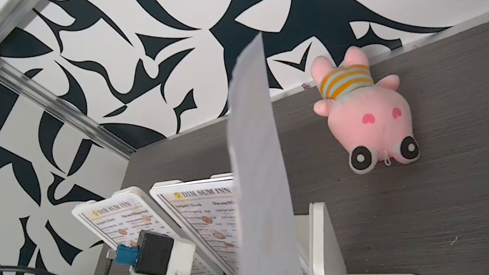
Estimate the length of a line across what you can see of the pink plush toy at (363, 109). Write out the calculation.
Real size ≈ 10.4 cm
Edges: (328, 120), (403, 97)
Apparent size = √((403 - 328)² + (120 - 97)²) = 78 px
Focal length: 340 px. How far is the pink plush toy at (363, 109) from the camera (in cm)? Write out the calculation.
Distance from the camera = focal length × real size / apparent size = 340 × 10.4 / 78 = 45.3 cm
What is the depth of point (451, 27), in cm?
56.3
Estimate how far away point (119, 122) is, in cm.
91.4
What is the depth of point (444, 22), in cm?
56.0
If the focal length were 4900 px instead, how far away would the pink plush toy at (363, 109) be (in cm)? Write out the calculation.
Distance from the camera = focal length × real size / apparent size = 4900 × 10.4 / 78 = 653.3 cm
